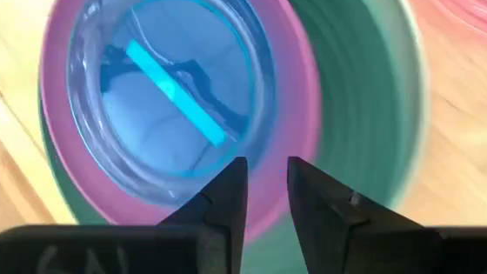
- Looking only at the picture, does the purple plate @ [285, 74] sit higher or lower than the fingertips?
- Higher.
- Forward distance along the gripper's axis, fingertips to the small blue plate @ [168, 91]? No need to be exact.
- 9 centimeters.
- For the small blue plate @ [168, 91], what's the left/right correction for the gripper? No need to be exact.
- 6 centimeters to the left.
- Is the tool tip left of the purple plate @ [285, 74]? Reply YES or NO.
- YES.
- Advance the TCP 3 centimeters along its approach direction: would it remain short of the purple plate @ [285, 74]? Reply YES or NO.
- YES.
